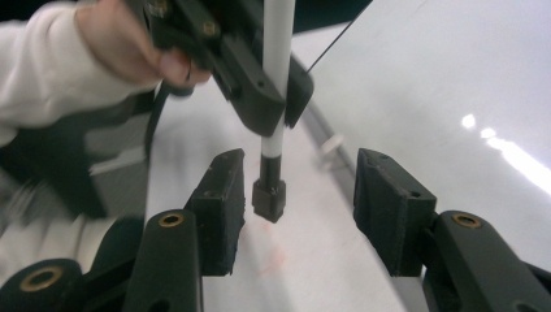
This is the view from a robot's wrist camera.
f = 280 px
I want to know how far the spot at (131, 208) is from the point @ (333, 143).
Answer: About 1.244 metres.
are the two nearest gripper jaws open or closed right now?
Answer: Open, nothing between the tips
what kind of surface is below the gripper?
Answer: A smooth, pale tabletop with a faint reddish smudge on it.
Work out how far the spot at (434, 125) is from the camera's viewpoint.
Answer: About 0.203 metres.
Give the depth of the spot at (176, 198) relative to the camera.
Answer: About 0.284 metres.
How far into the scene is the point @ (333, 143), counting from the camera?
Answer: About 0.262 metres.
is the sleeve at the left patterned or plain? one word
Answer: Plain
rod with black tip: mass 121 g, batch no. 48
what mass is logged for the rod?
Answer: 121 g
